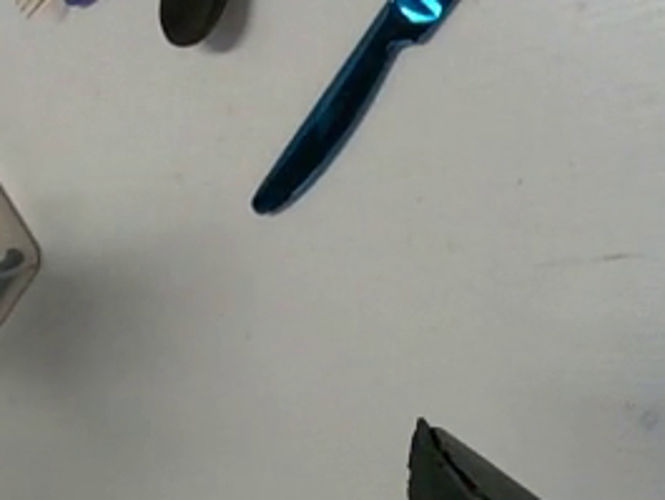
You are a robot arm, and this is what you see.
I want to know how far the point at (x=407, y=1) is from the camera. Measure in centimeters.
approx. 36 centimeters

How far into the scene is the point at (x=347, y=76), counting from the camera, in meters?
approx. 0.38 meters

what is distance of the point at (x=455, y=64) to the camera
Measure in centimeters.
approx. 36 centimeters

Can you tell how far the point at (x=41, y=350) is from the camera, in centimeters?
approx. 54 centimeters

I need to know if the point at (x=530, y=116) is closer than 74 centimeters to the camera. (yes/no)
yes

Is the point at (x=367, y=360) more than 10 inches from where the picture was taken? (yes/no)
yes

